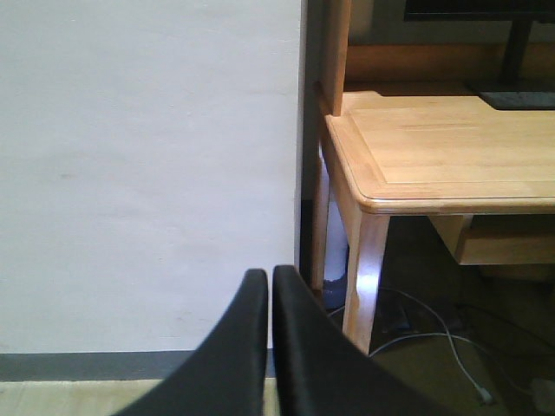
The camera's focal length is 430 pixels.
the spot at pixel x=305, y=295 distance from lens:
99 mm
viewer distance to the spot at pixel x=377, y=393:
63 mm
closer to camera (the spot at pixel x=429, y=47 vs the spot at pixel x=493, y=162):
the spot at pixel x=493, y=162
the spot at pixel x=33, y=394 vs the spot at pixel x=339, y=269 nearer:
the spot at pixel x=33, y=394
